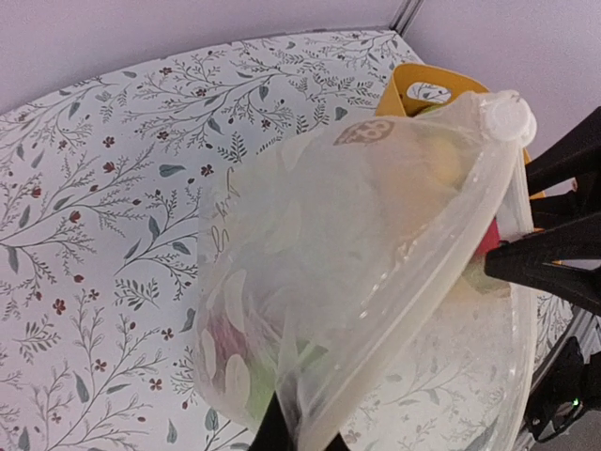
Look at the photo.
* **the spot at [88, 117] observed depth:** 36 cm
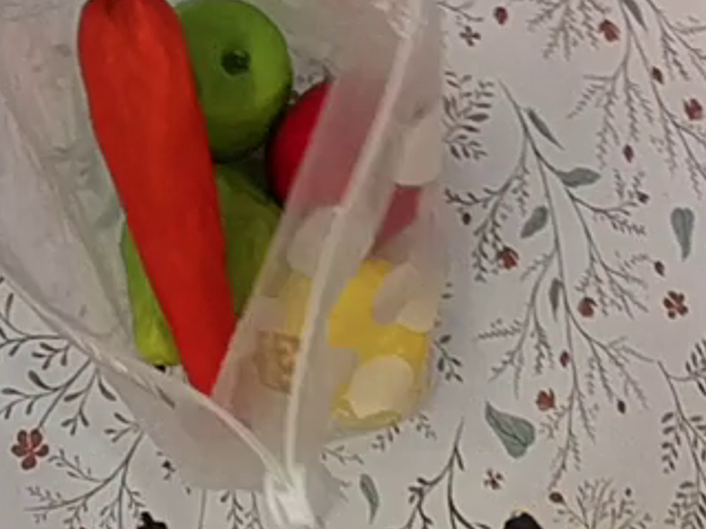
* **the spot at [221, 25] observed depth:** 28 cm
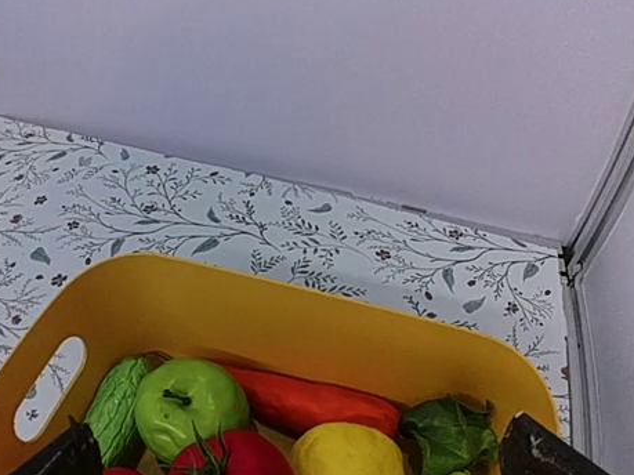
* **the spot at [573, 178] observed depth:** 47 cm
